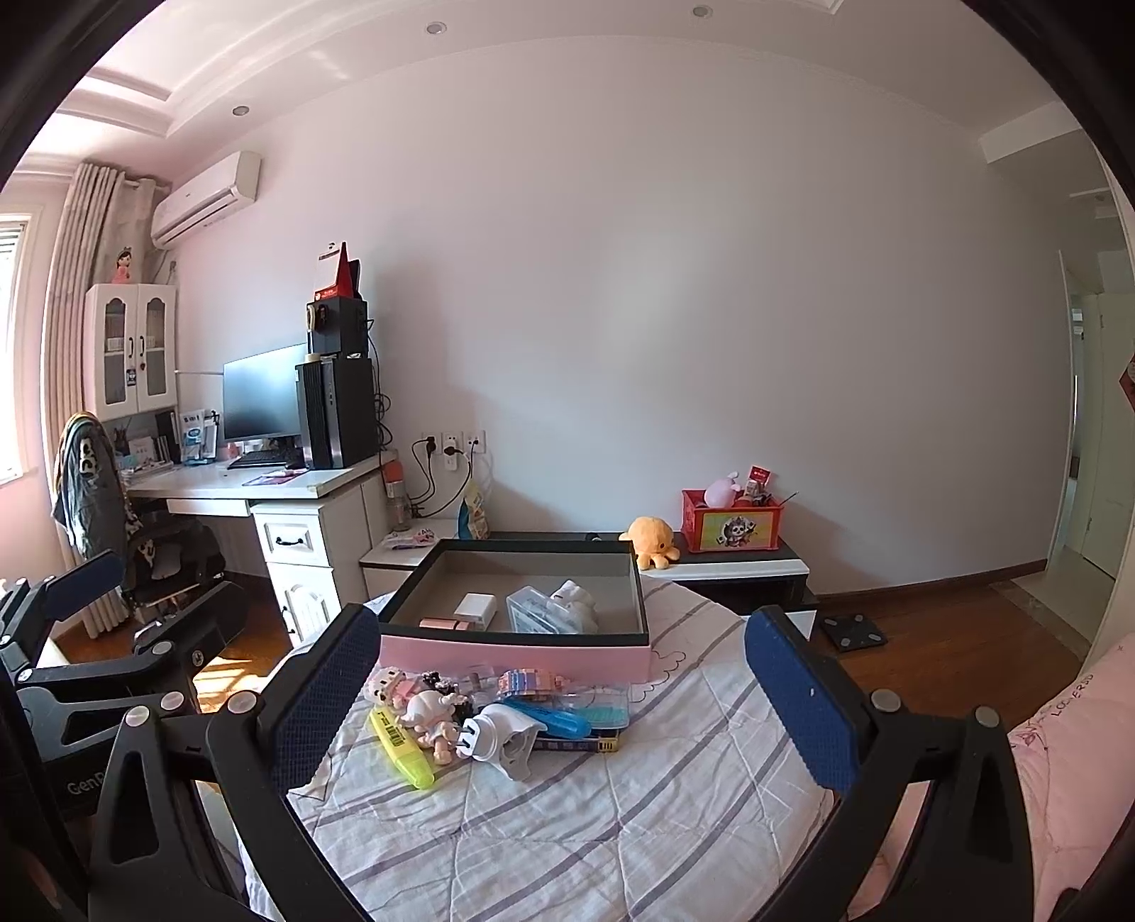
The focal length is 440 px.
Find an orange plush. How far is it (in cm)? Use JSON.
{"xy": [650, 540], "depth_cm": 133.3}
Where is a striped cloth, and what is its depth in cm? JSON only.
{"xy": [639, 816], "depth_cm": 24.0}
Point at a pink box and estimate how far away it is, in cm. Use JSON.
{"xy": [518, 650], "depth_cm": 39.2}
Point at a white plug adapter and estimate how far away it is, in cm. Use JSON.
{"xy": [497, 735], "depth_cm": 28.0}
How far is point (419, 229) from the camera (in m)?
1.430
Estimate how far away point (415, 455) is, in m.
1.624
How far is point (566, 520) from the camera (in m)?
1.648
